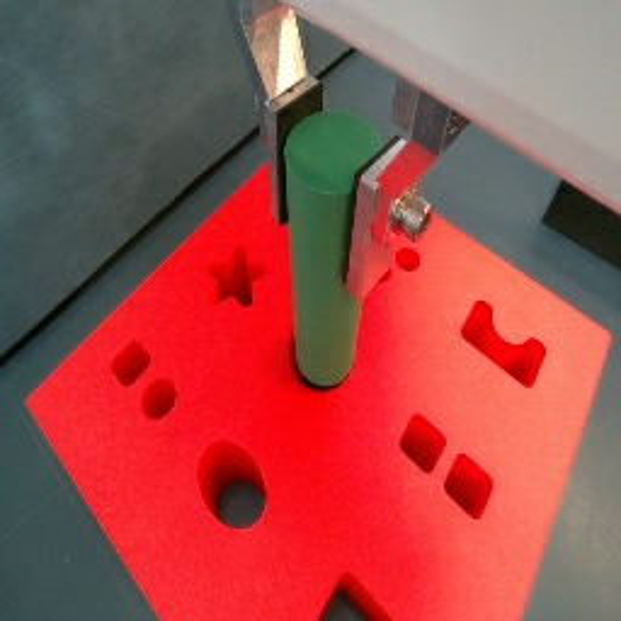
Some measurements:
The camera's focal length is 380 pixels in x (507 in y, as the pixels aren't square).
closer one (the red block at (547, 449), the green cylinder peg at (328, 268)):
the green cylinder peg
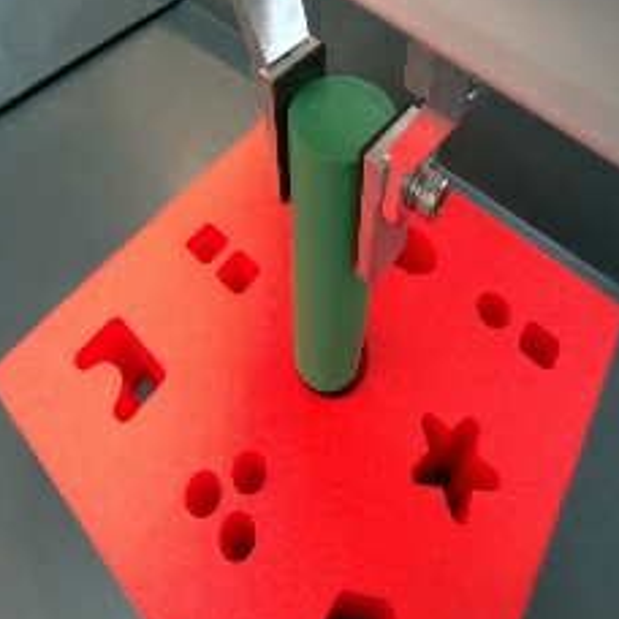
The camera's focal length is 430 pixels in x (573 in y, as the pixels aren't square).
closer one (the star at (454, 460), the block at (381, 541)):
the block
